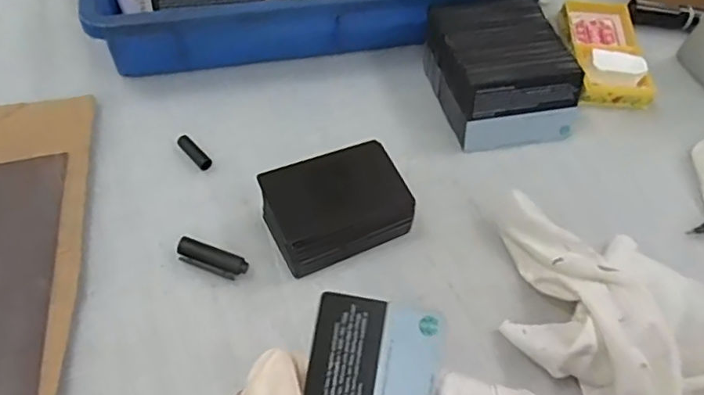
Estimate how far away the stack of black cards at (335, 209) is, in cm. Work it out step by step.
Edge pixels: (269, 231), (401, 175)
Actual size ≈ 9.1 cm
Size in the image = √((401 − 269)² + (231 − 175)²) = 143 px
Focal length ≈ 590 px
Depth = focal length × actual size ÷ size in the image = 590 × 9.1 ÷ 143 = 37.5 cm
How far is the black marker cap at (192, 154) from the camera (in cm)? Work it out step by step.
Edge pixels: (179, 136), (209, 168)
Actual size ≈ 3.1 cm
Size in the image = √((209 − 179)² + (168 − 136)²) = 44 px
Depth = focal length × actual size ÷ size in the image = 590 × 3.1 ÷ 44 = 41.6 cm
